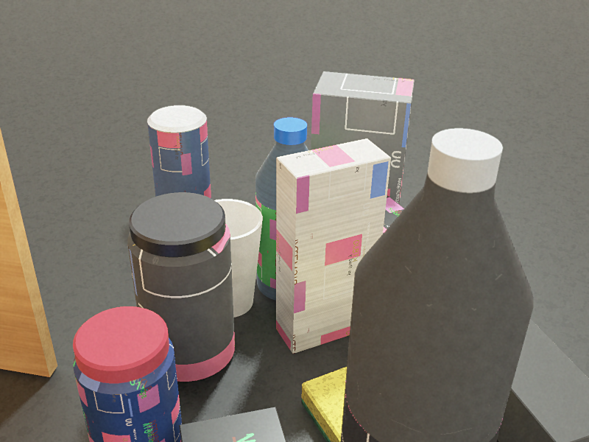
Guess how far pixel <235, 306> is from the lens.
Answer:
65.3 centimeters
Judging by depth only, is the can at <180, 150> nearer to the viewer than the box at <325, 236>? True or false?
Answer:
false
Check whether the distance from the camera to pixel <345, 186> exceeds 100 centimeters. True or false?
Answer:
false
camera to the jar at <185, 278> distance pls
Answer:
52.2 centimeters
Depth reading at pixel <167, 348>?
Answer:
44.8 centimeters
